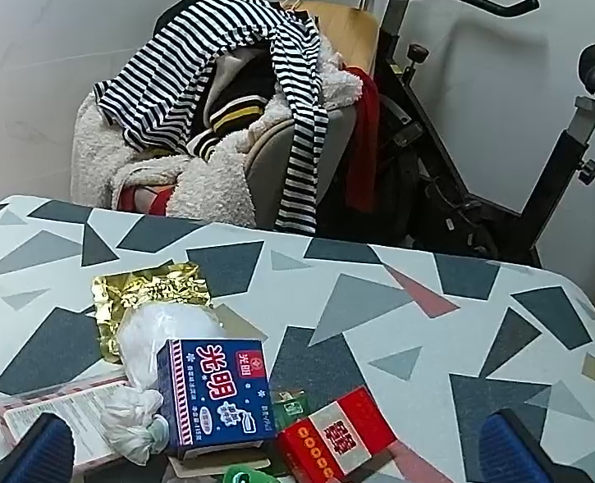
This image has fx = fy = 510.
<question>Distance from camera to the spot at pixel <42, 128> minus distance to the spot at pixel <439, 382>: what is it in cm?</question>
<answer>68.2 cm, approximately.</answer>
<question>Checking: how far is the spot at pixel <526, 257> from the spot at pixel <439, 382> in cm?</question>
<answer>About 74.9 cm.</answer>
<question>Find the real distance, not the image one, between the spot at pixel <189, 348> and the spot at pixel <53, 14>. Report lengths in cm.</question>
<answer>roughly 108.3 cm</answer>
